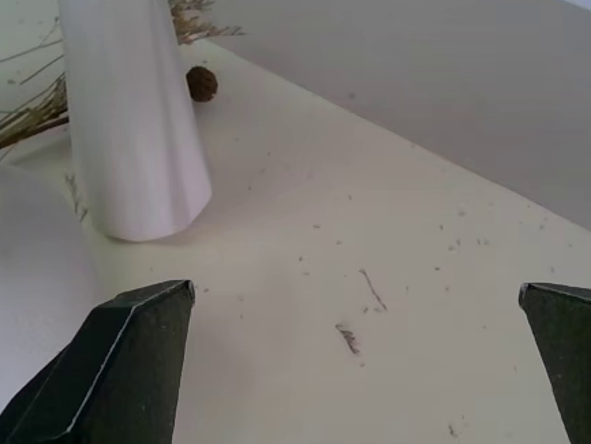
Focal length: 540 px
Please report the distance between the lens and the point at column 355, row 119. Answer in a sentence.
Answer:
Judging by eye, the point at column 355, row 119 is 44.4 cm from the camera.
Please report the distance between the lens and the point at column 351, row 208. Answer in a sentence.
Answer:
Judging by eye, the point at column 351, row 208 is 36.9 cm from the camera.
Please report the distance between the lens and the point at column 314, row 181. Answer in a sentence.
Answer:
Judging by eye, the point at column 314, row 181 is 38.5 cm from the camera.
Please report the distance between the lens and the point at column 537, row 144. Answer in a sentence.
Answer:
Judging by eye, the point at column 537, row 144 is 44.4 cm from the camera.
Please report the distance between the lens and the point at column 365, row 335. Answer in a sentence.
Answer:
Judging by eye, the point at column 365, row 335 is 29.6 cm from the camera.
Please report the distance between the lens and the point at column 26, row 395. Answer in a sentence.
Answer:
Judging by eye, the point at column 26, row 395 is 6.3 cm from the camera.
What depth does the camera see the point at column 159, row 155 at? Answer in a sentence.
Answer:
The distance from the camera to the point at column 159, row 155 is 29.1 cm.
